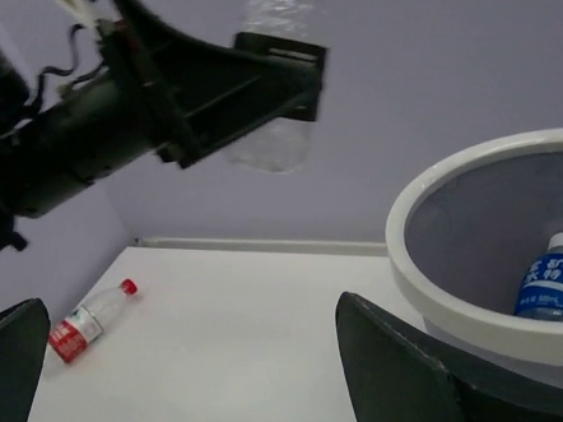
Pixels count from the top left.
Measured against the claw, the blue label lies right.
Relative to the camera, the bin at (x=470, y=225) sits at a depth of 49.8 cm.
Relative to the gripper, the bin is on the right.
